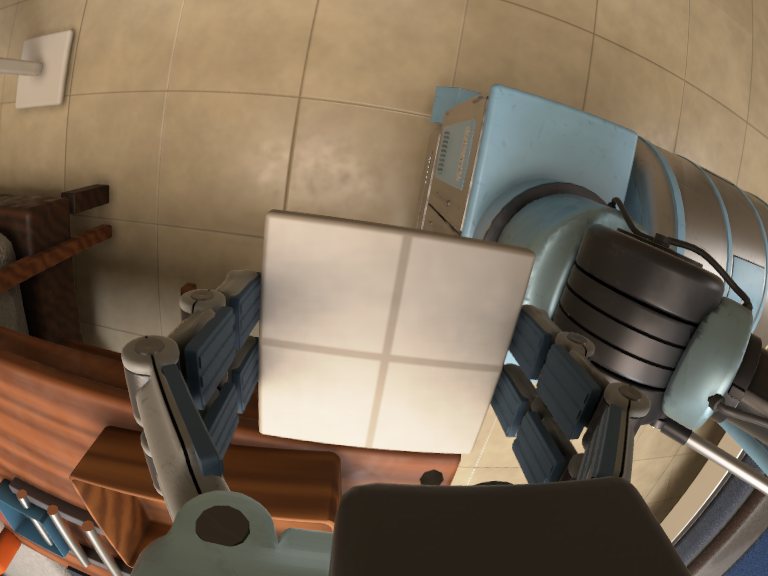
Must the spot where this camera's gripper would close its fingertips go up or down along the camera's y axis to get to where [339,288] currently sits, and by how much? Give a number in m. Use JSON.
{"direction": "up", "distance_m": 0.025}

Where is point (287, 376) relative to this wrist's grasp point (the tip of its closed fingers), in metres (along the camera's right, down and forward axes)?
(-0.040, 0.010, 0.004)

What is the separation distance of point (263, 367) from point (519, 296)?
0.104 m

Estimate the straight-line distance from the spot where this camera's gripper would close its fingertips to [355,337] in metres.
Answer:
0.013

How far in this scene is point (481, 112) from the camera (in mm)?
453

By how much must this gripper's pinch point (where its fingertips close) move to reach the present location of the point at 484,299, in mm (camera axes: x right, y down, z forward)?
(37, -21, -4)

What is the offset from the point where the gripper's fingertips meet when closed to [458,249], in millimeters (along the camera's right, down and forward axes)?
(26, -39, -11)

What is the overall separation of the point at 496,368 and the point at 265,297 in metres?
0.096

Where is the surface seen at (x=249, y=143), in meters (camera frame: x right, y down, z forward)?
(-0.368, -0.395, 0.979)

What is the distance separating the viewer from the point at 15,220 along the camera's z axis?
65.6 cm

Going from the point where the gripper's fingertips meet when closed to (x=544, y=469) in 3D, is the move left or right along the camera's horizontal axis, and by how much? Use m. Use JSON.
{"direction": "right", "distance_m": 0.052}

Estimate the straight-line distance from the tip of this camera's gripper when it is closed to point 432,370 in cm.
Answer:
2.1

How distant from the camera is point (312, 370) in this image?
151 mm

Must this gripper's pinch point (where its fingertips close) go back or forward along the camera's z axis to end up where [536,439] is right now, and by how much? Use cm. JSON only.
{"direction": "back", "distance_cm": 2.8}

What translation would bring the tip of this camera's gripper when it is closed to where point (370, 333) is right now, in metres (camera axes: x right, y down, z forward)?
(-0.006, -0.008, -0.001)

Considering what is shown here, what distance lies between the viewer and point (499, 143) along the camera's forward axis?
436 mm

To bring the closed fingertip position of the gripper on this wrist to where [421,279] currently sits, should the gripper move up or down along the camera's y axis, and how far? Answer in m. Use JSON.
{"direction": "up", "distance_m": 0.028}

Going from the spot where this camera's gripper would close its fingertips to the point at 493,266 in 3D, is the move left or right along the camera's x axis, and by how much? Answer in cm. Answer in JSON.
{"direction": "right", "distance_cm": 3.9}

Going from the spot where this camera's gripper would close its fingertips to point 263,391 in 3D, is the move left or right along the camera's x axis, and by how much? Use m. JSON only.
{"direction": "left", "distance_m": 0.051}

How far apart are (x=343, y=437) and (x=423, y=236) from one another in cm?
9.4
